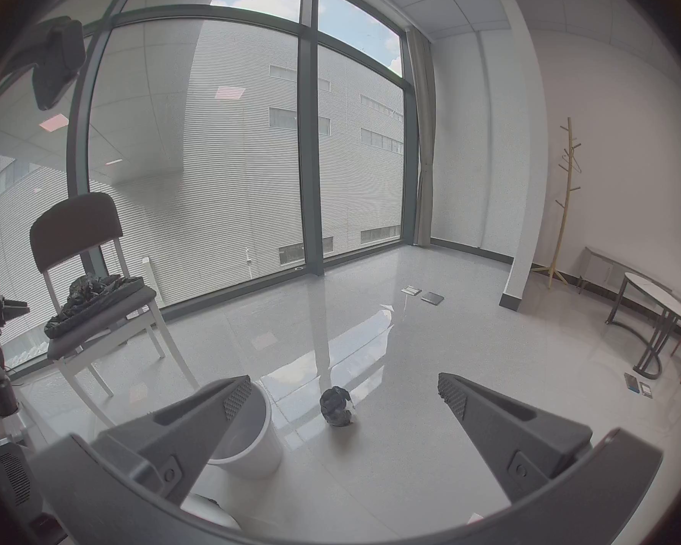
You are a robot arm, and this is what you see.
1. point (256, 156) or point (416, 450) nearer to camera
Tell me briefly.
Point (416, 450), by the look of it.
2. need distance point (416, 450) to point (456, 182)
Tell me briefly.
About 2.637 m, straight-line.
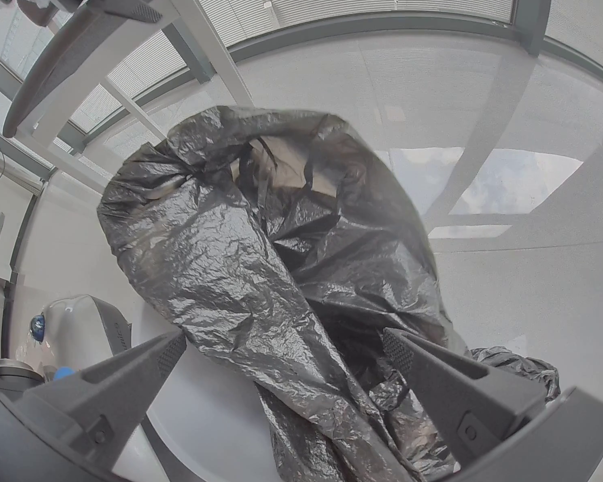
3. point (373, 107) or point (423, 136) nearer to camera
Tell me briefly.
Point (423, 136), by the look of it.
4. need distance point (310, 94) to point (373, 107)
Tell me briefly.
About 0.195 m, straight-line.
